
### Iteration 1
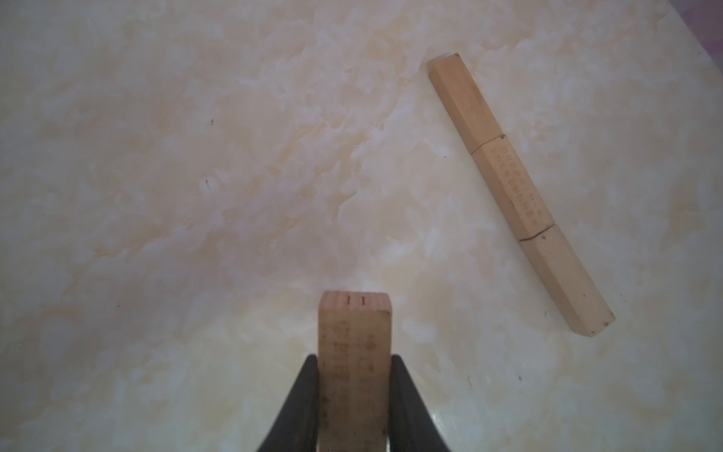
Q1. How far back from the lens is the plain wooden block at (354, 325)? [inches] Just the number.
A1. 3

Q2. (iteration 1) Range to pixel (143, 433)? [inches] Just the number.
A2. 7

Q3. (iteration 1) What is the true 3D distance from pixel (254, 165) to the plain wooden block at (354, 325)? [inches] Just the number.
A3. 6


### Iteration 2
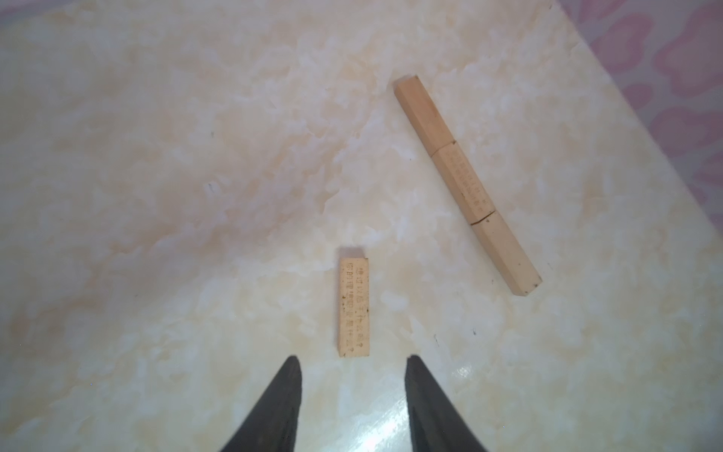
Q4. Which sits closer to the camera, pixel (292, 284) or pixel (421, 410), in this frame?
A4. pixel (421, 410)

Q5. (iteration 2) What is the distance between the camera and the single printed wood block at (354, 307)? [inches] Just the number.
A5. 8


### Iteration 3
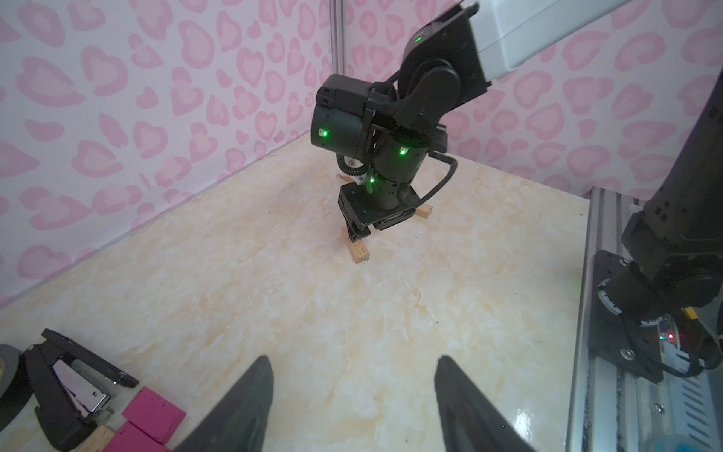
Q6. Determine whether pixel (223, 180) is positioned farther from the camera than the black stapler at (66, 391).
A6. yep

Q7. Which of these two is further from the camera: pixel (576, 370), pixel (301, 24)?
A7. pixel (301, 24)


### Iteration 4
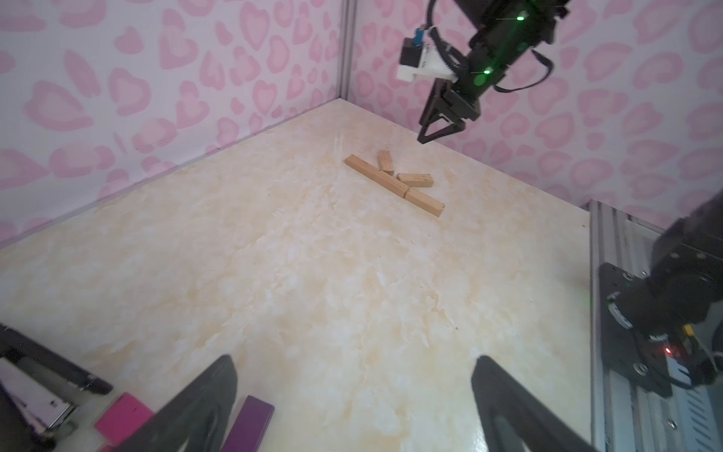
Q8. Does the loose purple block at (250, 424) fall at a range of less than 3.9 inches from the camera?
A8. nope


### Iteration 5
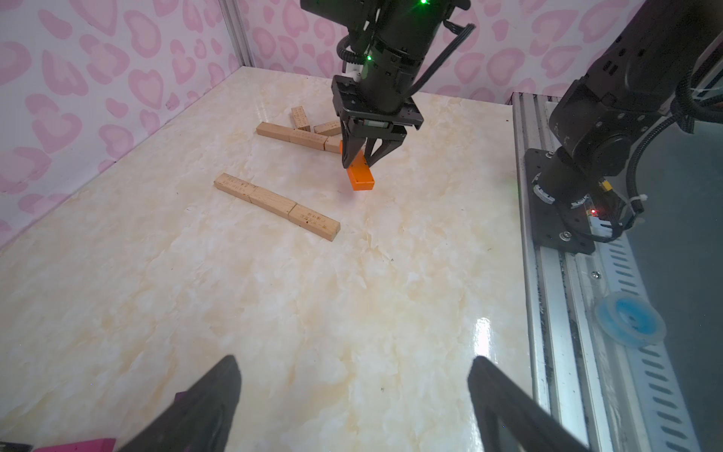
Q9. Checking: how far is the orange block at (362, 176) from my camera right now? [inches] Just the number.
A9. 14


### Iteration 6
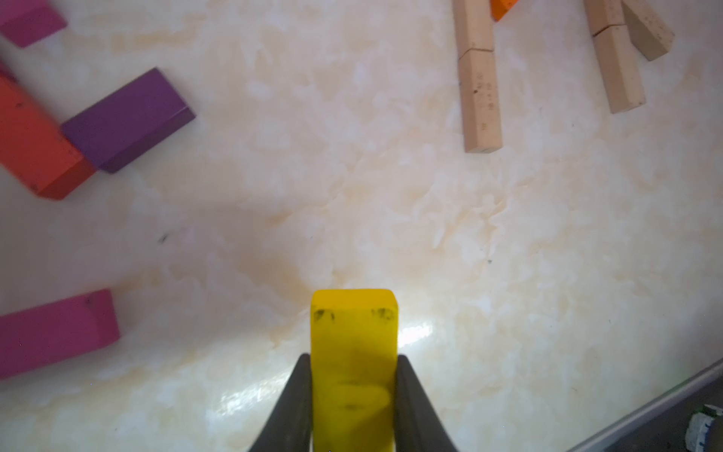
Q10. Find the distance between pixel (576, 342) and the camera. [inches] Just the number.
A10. 9

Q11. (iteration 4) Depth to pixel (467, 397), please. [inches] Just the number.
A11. 11

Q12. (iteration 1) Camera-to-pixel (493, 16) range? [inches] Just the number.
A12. 9

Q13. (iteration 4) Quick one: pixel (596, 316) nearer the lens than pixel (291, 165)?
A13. yep

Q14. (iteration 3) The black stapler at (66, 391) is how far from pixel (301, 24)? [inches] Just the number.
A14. 31

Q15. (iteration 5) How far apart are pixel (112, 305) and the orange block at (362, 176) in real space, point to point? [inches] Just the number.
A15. 14

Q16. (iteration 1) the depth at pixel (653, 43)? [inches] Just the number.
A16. 9

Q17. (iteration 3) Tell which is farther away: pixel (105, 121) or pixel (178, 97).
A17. pixel (178, 97)

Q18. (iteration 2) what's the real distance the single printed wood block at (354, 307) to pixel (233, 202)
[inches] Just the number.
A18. 5

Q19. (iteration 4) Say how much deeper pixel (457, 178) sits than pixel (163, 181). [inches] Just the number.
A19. 5

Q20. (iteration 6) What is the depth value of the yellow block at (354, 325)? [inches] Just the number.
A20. 3

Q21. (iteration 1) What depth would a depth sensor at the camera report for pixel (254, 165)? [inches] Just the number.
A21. 8

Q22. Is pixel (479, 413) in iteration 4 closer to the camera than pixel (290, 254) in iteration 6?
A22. yep

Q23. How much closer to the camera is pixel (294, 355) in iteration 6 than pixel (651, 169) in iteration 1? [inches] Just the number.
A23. 2

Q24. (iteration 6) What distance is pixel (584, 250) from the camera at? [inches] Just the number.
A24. 9

